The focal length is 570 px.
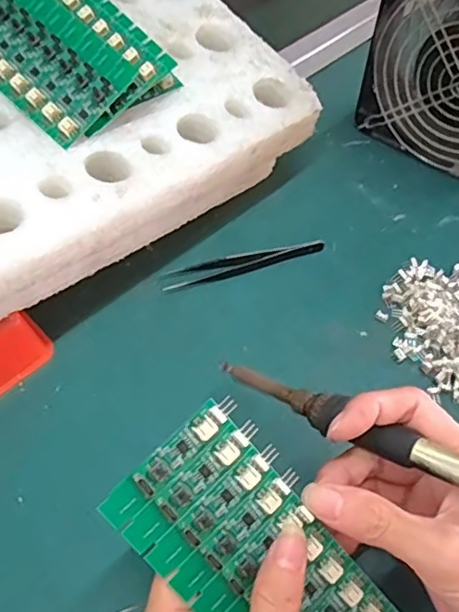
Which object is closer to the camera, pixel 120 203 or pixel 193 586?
pixel 193 586

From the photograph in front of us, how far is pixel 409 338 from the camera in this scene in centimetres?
37.1

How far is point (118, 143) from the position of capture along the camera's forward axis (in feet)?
1.133

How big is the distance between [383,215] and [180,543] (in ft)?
0.976

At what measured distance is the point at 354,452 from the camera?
0.270 metres

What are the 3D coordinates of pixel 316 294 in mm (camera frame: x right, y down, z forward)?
(60, -8, 399)

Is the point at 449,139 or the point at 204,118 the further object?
the point at 449,139

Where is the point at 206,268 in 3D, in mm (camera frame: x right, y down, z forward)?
(-16, -26, 398)

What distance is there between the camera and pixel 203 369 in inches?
14.33

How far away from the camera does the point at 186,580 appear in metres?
0.232

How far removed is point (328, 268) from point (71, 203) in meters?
0.185

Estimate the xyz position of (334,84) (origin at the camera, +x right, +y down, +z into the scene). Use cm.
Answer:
(9.6, -20.2, 53.3)

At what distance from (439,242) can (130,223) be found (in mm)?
225

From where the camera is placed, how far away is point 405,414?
10.15 inches

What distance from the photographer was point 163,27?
408 millimetres

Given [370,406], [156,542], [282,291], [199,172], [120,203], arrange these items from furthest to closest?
[282,291] > [199,172] > [120,203] > [370,406] > [156,542]

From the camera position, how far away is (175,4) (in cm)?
42.0

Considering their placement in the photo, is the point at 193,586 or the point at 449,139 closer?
the point at 193,586

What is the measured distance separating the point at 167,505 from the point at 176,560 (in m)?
0.023

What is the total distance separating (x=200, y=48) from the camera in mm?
409

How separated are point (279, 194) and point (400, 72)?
0.404 feet

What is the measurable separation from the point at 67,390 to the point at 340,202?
0.243 metres

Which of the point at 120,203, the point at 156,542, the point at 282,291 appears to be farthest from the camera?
the point at 282,291
